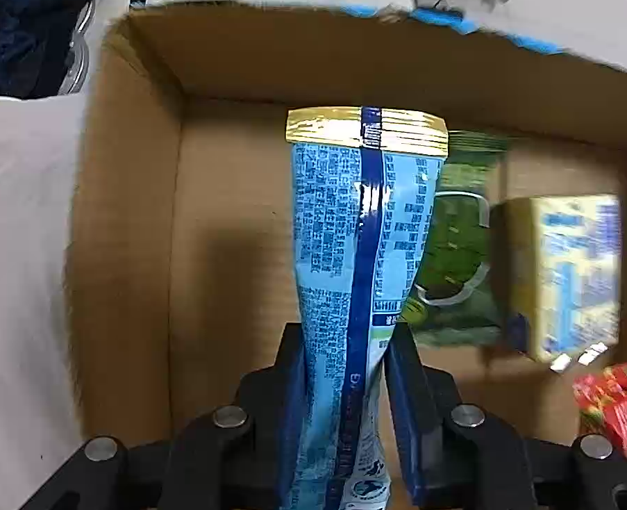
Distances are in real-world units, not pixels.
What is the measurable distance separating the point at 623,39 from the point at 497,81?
143.7cm

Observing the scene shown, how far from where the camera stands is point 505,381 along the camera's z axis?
249mm

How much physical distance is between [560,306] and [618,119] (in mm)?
113

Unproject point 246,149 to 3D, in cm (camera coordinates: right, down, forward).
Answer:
(-3.9, -6.0, 23.6)

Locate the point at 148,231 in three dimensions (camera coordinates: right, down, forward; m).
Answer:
(-0.084, -0.011, 0.203)

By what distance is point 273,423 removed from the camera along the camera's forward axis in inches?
3.23

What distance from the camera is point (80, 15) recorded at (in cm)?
49.8

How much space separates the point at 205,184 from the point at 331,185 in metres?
0.161

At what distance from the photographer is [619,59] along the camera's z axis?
101.5cm

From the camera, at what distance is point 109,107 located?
142 mm

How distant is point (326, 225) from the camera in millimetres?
96

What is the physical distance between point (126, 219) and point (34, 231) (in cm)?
13.2

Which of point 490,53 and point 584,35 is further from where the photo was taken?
point 584,35

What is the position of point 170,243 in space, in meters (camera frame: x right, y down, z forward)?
(-0.083, -0.006, 0.236)

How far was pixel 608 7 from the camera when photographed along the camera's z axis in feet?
3.321

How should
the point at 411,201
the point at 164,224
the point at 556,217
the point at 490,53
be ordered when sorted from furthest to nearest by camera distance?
the point at 164,224, the point at 556,217, the point at 490,53, the point at 411,201

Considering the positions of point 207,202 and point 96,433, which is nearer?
point 96,433

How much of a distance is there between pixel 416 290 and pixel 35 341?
0.258 m

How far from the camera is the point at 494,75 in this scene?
162 millimetres

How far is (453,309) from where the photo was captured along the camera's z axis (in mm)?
215

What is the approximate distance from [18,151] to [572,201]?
35.8 cm

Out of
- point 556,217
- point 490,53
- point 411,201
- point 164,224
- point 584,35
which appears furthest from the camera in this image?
point 584,35

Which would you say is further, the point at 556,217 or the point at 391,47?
the point at 556,217
